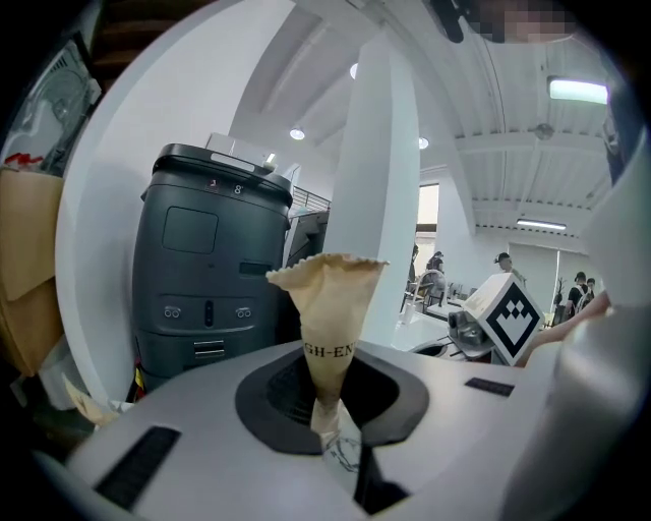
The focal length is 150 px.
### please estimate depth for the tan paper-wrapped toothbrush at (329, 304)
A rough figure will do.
6 centimetres

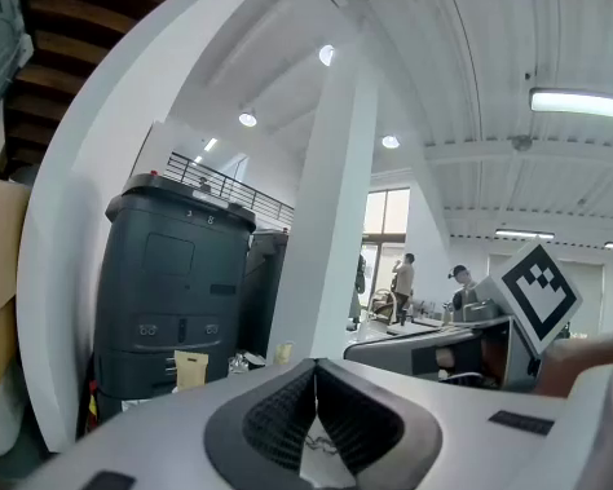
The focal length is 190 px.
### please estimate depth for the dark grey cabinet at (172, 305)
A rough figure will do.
56 centimetres

